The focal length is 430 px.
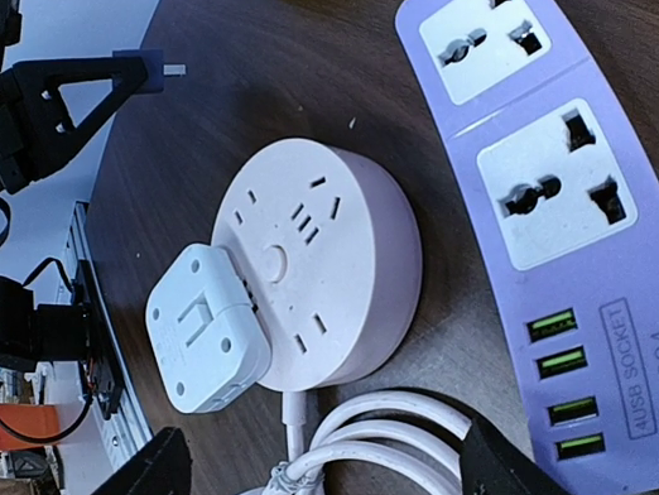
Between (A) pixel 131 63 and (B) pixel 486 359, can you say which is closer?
(B) pixel 486 359

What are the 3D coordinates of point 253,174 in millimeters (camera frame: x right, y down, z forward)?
(-33, -31, 182)

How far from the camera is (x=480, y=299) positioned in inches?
5.40

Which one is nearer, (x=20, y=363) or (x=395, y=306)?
(x=395, y=306)

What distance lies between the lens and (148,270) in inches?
12.94

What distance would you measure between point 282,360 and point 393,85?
11.9 centimetres

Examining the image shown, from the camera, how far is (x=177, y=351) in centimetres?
17.5

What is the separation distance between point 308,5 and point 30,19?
0.38 m

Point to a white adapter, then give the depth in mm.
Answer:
(206, 340), 165 mm

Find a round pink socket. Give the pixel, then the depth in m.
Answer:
[313, 289], 0.151 m

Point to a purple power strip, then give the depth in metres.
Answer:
(553, 239), 0.093 metres

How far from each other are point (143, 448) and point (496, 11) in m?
0.14

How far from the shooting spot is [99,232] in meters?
0.45

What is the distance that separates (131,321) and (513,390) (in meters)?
0.33

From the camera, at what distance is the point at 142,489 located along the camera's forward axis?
67 mm

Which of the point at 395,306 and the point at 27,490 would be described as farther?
the point at 27,490

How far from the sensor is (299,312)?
15.5 cm

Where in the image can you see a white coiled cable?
[351, 441]

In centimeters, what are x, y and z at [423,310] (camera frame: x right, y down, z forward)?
(3.4, 2.3, 15.2)

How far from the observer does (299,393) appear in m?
0.17

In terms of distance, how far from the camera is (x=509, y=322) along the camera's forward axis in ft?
0.33
